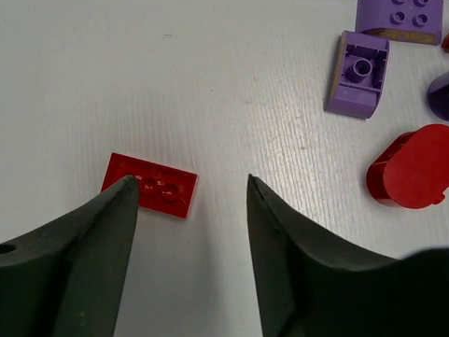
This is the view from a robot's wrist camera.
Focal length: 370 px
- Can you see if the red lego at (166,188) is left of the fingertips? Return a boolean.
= True
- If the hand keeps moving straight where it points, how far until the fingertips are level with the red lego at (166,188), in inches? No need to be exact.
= 2
